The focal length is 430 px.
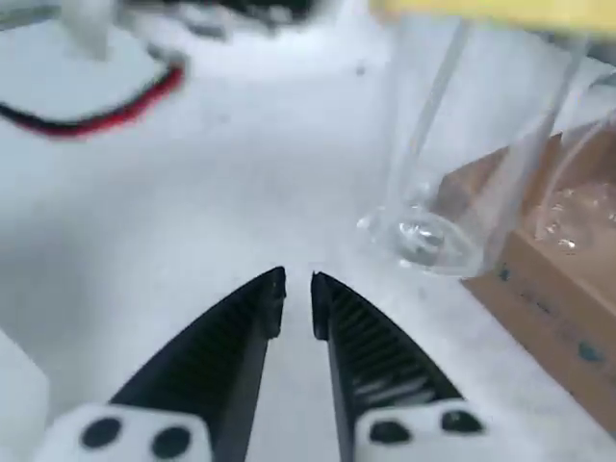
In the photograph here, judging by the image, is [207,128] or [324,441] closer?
[324,441]

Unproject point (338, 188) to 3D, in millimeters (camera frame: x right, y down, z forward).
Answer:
(16, -31, 315)

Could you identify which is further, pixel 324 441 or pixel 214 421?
pixel 324 441

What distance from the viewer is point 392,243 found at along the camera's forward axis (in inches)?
10.70

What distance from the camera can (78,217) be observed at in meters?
0.286

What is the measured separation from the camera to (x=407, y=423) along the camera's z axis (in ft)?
0.252

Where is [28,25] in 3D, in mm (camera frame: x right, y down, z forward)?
(-360, -257, 538)

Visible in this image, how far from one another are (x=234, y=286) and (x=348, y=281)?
0.065 m

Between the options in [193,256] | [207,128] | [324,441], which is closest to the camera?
[324,441]

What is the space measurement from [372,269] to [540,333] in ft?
0.307

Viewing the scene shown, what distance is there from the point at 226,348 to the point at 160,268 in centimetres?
16.9

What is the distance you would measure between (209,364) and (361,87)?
392 mm

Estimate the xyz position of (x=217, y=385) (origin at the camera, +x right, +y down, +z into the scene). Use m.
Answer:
(-0.020, 0.032, 0.089)

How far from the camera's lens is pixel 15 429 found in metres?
0.183

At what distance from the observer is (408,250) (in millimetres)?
267

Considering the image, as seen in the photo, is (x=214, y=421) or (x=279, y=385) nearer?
(x=214, y=421)

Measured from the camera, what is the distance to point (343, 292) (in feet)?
0.418

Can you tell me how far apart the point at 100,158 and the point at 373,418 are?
0.326 m

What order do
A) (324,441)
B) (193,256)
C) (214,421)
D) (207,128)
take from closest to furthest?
(214,421), (324,441), (193,256), (207,128)

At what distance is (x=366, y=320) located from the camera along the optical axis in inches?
4.43

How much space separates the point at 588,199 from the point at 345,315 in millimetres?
234

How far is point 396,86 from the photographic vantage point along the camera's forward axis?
44.0 centimetres

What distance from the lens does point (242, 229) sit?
0.922ft
